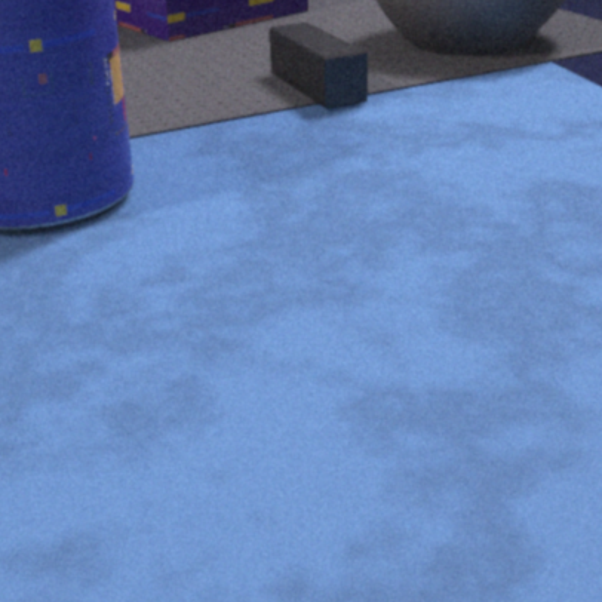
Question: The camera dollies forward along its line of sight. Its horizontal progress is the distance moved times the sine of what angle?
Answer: 62°

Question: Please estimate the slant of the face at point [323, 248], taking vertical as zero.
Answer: 90°

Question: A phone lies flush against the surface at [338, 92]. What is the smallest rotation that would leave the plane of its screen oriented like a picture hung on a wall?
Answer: 0°

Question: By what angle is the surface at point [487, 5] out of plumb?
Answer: 21°

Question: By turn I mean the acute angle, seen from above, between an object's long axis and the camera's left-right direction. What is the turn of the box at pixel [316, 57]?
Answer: 68°

